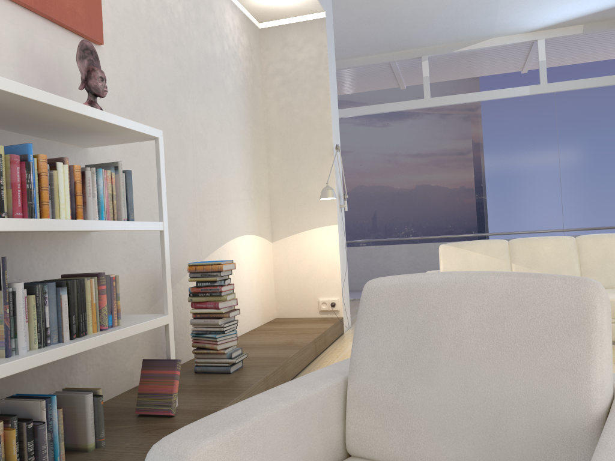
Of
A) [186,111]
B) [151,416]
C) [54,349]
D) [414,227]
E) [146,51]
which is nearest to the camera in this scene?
[54,349]

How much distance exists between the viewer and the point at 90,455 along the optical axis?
2102 mm

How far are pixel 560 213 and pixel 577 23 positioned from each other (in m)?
2.50

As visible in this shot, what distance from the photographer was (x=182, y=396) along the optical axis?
285 cm

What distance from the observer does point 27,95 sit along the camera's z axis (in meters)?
1.85

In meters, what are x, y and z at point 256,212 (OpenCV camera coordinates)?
(-0.49, -0.17, 5.15)

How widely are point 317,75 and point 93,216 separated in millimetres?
3646

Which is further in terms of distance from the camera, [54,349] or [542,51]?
[542,51]

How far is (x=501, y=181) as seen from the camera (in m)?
7.36

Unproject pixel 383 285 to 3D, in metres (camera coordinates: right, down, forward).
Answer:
(0.22, 0.16, 1.52)

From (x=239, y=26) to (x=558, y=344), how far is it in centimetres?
456

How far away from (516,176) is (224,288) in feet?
17.5

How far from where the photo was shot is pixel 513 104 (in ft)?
24.0

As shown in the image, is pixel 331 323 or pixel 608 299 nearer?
pixel 608 299

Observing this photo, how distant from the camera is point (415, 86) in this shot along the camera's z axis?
14.1 metres

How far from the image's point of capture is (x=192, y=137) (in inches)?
156

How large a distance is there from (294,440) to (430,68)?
785 centimetres

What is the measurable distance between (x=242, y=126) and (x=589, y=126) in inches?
191

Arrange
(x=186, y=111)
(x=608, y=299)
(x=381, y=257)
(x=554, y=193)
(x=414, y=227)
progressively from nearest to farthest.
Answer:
1. (x=608, y=299)
2. (x=186, y=111)
3. (x=554, y=193)
4. (x=381, y=257)
5. (x=414, y=227)

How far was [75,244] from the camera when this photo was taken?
8.84ft

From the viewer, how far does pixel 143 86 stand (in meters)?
3.38

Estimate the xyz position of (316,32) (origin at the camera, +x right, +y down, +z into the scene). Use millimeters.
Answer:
(94, -2006, 5384)
